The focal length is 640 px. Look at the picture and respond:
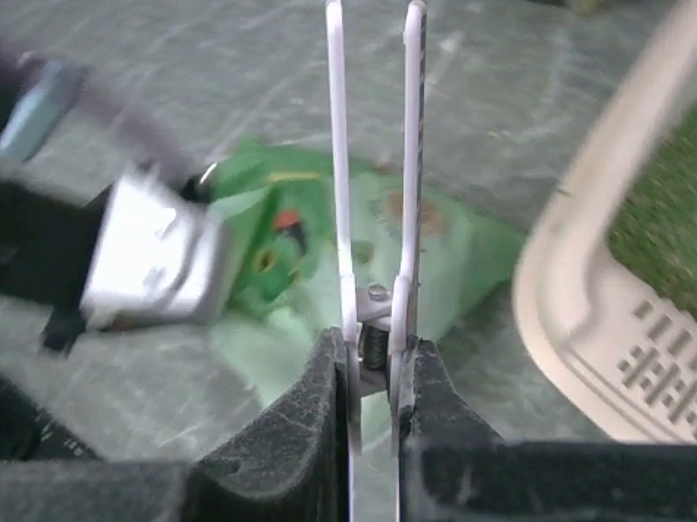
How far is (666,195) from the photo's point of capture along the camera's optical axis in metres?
0.399

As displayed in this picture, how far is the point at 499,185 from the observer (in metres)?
0.459

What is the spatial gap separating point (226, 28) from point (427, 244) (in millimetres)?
331

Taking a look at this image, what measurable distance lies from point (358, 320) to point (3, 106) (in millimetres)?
165

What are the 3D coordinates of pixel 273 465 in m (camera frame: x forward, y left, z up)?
(0.077, 0.009, -0.025)

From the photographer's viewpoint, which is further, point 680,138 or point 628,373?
point 680,138

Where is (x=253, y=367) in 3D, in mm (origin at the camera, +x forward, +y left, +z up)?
(395, 57, -65)

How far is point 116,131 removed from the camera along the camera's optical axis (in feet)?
1.999

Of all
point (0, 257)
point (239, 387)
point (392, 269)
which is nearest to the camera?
point (0, 257)

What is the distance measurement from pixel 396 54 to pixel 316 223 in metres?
0.201

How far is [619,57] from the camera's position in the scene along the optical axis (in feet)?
1.489

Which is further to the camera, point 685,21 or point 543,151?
point 543,151

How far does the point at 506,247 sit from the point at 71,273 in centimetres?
25.2

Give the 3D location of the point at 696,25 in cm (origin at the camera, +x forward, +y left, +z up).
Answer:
(29.6, -17.0, 11.6)

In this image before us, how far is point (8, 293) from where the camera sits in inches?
11.67

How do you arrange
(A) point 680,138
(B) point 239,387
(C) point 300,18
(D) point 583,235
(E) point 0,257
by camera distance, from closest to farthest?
1. (E) point 0,257
2. (D) point 583,235
3. (A) point 680,138
4. (B) point 239,387
5. (C) point 300,18

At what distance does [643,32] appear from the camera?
17.82 inches

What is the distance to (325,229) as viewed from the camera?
39.8 cm

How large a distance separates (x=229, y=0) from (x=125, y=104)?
137 mm

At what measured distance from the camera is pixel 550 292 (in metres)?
0.329

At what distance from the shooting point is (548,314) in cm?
32.8

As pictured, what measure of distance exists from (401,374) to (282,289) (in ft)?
0.903
